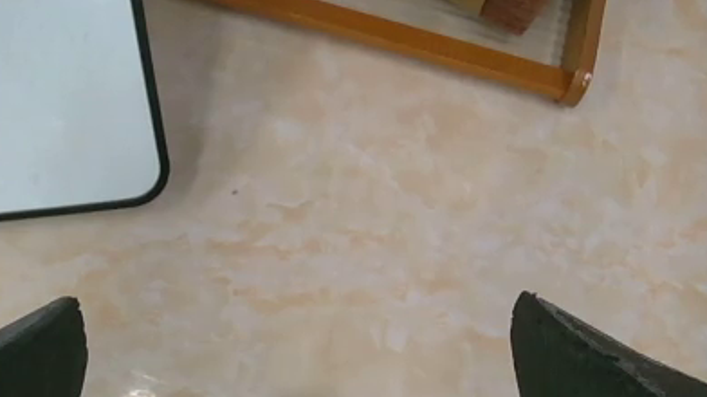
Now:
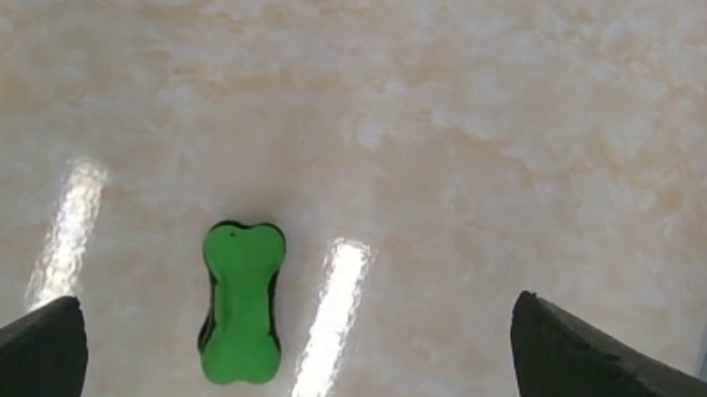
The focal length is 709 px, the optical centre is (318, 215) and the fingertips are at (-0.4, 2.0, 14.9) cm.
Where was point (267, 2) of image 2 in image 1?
[307, 235]
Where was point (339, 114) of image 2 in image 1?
[370, 321]
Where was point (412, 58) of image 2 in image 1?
[427, 272]
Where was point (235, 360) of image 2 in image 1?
out of view
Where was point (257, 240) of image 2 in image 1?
out of view
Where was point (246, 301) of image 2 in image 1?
out of view
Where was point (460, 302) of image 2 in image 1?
out of view
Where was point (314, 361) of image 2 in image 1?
out of view
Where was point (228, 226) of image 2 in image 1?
out of view
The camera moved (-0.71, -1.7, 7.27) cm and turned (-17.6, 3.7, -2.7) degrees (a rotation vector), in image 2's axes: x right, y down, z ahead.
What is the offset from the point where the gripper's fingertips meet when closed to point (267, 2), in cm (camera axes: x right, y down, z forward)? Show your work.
Same point in image 1: (307, 235)
Lens distortion: small
Without the rotation = (307, 235) rotated by (17.6, -3.7, 2.7) degrees = (264, 10)
Parallax in y = 10 - 2 = 8 px, too small to triangulate
Depth by eye ~ 35.0 cm
Right of the camera = (x - centre x) * depth / focal length = (267 - 318) * 35.0 / 709 = -2.5 cm
Down from the camera = (y - centre y) * depth / focal length = (2 - 215) * 35.0 / 709 = -10.5 cm
Offset = (right, down, depth) - fingertips = (-2.5, -10.5, 35.0) - (-0.4, 2.0, 14.9) = (-2.1, -12.5, 20.1) cm
Between the fingers? no
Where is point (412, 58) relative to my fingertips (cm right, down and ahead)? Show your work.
Same point in image 1: (427, 272)
Lens distortion: small
Without the rotation = (427, 272) rotated by (17.6, -3.7, 2.7) degrees = (384, 56)
Parallax in x = 384 - 412 = -28 px
Pixels from centre = 384 - 318 = 66 px
Depth = (focal length * move right - pixels from centre * move ahead) / parallax = (709 * (-0.71) - 66 * 7.27) / (-28) = (-503.39 - 479.82) / (-28) = -983.21 / (-28) = 35.1 cm
Right of the camera = (x - centre x) * depth / focal length = (412 - 318) * 35.1 / 709 = 4.7 cm
Down from the camera = (y - centre y) * depth / focal length = (58 - 215) * 35.1 / 709 = -7.8 cm
Offset = (right, down, depth) - fingertips = (4.7, -7.8, 35.1) - (-0.4, 2.0, 14.9) = (5.1, -9.8, 20.2) cm
Between the fingers? no
